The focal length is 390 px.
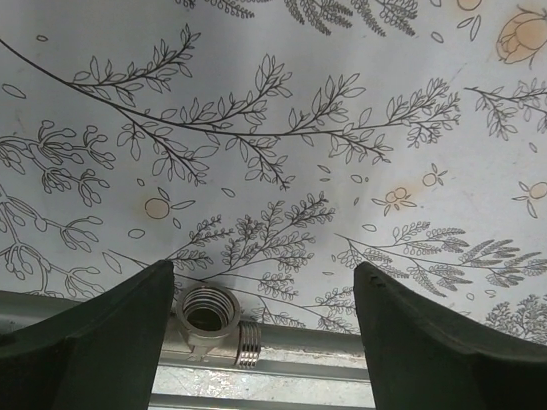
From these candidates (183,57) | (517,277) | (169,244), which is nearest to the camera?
(183,57)

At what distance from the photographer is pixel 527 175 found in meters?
0.162

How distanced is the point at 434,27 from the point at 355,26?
1.08 inches

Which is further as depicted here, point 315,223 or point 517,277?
point 517,277

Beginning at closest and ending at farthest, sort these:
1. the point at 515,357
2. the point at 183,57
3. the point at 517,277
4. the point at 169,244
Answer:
the point at 515,357, the point at 183,57, the point at 169,244, the point at 517,277

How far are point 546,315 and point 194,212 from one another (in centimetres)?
18.9

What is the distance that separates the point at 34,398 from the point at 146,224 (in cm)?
9.1

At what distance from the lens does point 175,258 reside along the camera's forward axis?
15.7 centimetres

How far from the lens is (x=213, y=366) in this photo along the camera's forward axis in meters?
0.184

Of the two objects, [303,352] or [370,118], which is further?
[303,352]

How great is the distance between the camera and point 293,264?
0.544ft

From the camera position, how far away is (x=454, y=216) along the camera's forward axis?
0.544 feet

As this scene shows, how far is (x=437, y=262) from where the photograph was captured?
0.176 meters

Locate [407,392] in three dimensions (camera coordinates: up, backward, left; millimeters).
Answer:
(-46, -93, -33)

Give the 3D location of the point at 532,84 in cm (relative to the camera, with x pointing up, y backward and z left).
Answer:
(4.5, -14.5, -9.6)

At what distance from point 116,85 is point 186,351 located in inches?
4.14

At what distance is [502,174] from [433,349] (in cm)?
11.0

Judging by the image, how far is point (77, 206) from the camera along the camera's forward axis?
14.3cm

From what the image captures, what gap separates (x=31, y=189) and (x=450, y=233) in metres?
0.168

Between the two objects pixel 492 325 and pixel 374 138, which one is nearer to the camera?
pixel 374 138

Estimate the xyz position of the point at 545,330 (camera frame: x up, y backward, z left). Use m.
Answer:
(-0.068, -0.205, -0.147)

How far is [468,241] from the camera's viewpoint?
17.3 cm

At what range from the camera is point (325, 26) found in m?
0.128
